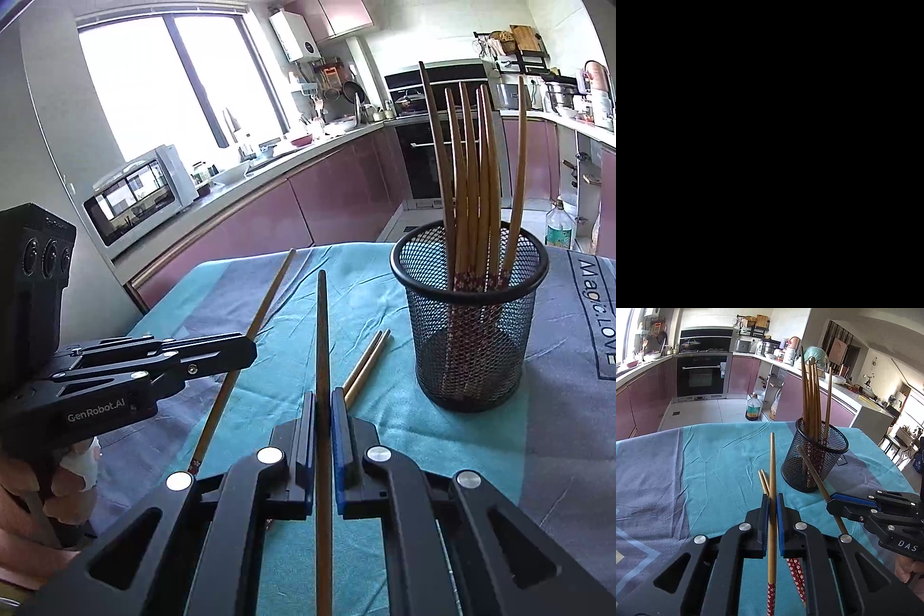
[request] What's the range from the camera to point x=346, y=436?
[reply] 8.4 cm.
[request] Where along the depth axis is point x=169, y=125, counting from the camera?
[reply] 122.6 cm.
[request] I'm wondering how far point x=296, y=364 is from point x=346, y=436.
[reply] 16.8 cm.
